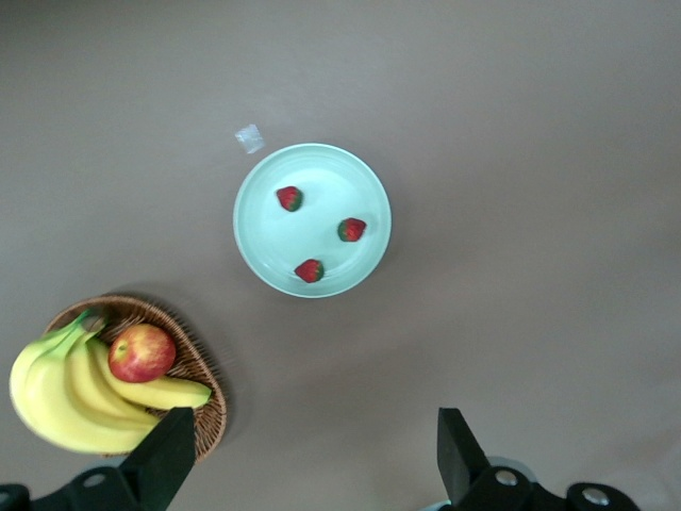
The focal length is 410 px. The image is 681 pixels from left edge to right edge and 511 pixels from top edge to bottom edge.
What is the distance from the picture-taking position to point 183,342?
563mm

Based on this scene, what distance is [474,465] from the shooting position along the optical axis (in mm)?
114

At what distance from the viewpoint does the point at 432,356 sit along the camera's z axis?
1.985 feet

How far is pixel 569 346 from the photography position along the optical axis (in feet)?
2.01

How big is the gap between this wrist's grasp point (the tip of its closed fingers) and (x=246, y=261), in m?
0.39

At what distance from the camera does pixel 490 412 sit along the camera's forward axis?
0.63 m

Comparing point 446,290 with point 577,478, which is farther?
point 577,478

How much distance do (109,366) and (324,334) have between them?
28.2cm

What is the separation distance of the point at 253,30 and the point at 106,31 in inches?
6.76

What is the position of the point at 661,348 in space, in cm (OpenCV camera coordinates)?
(48.3, 13.5, 62.2)

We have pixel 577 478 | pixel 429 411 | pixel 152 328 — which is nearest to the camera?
pixel 152 328

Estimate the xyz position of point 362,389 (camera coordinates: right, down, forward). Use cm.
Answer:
(2.7, 19.1, 61.1)

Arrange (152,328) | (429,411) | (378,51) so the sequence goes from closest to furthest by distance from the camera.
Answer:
(378,51) < (152,328) < (429,411)

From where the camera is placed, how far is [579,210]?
0.57 m

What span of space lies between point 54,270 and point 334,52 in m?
0.46

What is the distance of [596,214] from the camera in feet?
1.87

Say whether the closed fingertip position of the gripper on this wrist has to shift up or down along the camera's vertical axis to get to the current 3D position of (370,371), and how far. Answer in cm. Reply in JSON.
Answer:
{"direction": "down", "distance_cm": 10.0}

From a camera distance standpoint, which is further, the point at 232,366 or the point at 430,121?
the point at 232,366

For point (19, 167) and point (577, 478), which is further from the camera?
point (577, 478)

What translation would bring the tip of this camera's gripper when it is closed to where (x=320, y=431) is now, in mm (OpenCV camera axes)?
(-25, 198, 461)

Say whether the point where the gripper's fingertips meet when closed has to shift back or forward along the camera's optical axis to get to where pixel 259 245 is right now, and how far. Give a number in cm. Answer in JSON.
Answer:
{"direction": "forward", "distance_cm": 37.8}

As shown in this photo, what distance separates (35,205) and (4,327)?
178 mm

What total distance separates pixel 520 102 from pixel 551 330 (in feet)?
1.07

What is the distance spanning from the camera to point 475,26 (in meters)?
0.50

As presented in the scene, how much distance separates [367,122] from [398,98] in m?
0.05

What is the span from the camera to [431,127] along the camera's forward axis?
1.736 feet

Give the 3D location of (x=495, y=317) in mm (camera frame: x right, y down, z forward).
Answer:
(220, 83, 596)
